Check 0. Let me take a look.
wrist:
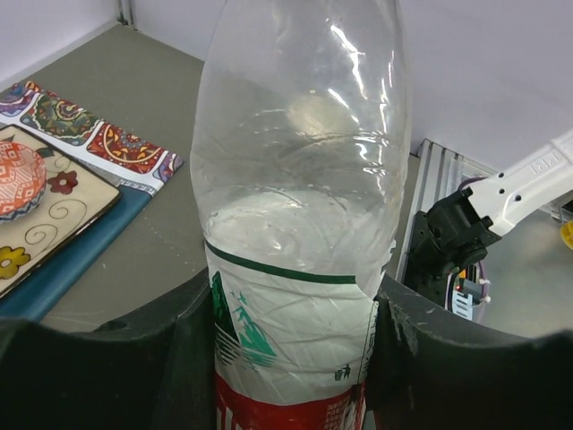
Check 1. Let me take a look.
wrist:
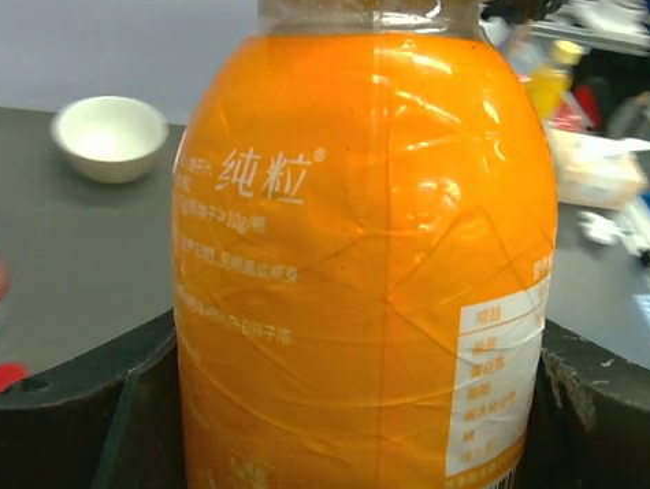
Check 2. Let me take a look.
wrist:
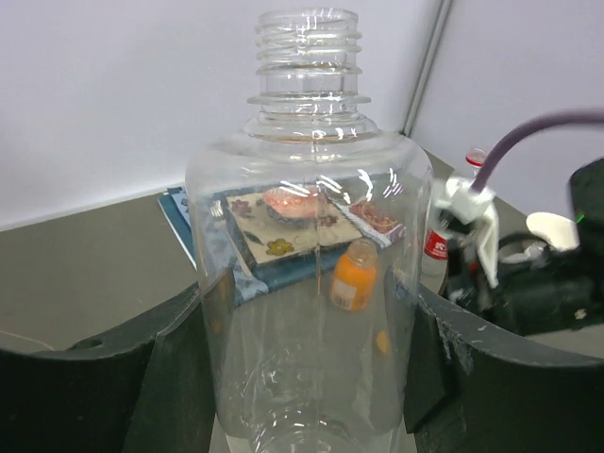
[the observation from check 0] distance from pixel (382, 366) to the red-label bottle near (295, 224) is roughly 1.7 in
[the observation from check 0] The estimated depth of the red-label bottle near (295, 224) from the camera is 3.0 in.
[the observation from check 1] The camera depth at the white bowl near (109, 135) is 25.9 in.
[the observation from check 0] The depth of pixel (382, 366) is 3.5 in.
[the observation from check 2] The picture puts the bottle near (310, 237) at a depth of 3.0 in.
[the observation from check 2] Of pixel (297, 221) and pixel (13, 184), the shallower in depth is pixel (297, 221).
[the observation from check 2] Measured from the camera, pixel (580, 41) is 26.3 in away.
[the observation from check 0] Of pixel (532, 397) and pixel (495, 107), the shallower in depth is pixel (532, 397).
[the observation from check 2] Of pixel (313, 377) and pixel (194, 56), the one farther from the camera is pixel (194, 56).
